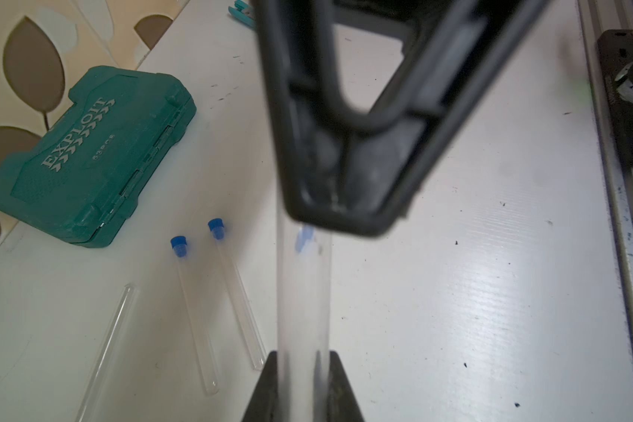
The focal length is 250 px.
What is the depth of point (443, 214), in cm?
26.5
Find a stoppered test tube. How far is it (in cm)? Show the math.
Pixel: (203, 348)
Edge pixels: (177, 236), (213, 394)
Size in pixels = √((213 - 177)² + (394 - 236)²) = 162 px
Physical size ≈ 16.1 cm
Depth = focal length · physical size / size in pixels = 250 · 16.1 / 162 = 24.8 cm
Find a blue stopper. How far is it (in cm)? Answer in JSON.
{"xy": [216, 226], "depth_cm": 29.0}
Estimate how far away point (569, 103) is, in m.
0.30
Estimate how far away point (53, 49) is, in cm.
38.7
